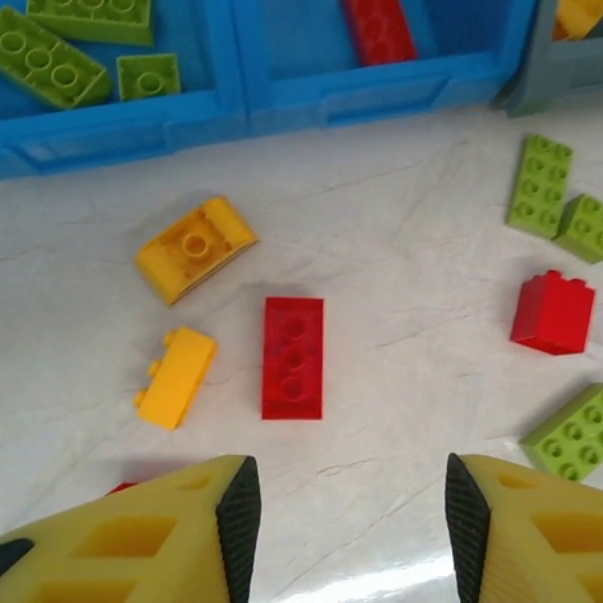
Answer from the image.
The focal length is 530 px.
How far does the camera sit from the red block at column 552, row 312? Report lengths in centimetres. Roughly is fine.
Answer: 29 centimetres
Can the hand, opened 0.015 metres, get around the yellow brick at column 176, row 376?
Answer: no
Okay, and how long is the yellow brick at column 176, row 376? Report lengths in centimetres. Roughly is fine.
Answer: 5 centimetres
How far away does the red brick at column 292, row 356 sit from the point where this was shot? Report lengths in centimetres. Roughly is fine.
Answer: 28 centimetres
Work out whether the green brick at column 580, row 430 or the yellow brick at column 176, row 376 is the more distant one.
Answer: the green brick
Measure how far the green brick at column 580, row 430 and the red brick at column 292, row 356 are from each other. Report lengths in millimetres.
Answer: 167 millimetres
